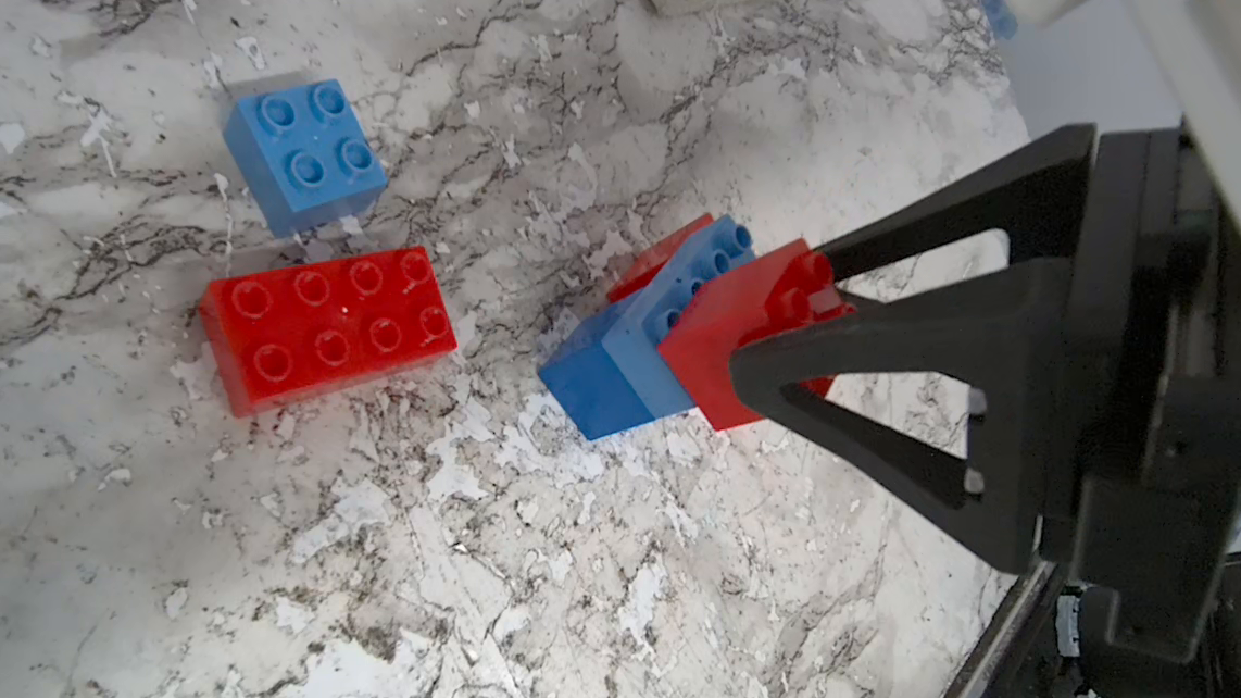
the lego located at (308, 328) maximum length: 0.063 meters
